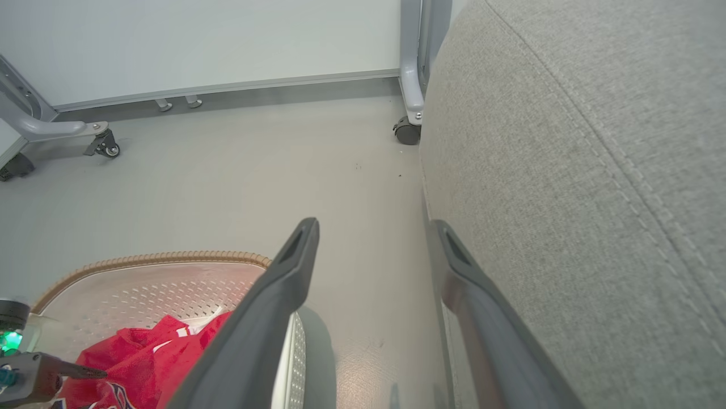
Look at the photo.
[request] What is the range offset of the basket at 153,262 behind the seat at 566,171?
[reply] 6.9 inches
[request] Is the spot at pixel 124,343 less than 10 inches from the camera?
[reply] no
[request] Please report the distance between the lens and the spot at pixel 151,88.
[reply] 26.8 inches
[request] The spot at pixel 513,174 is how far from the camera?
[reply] 6.3 inches
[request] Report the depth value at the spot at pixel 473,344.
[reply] 2.7 inches
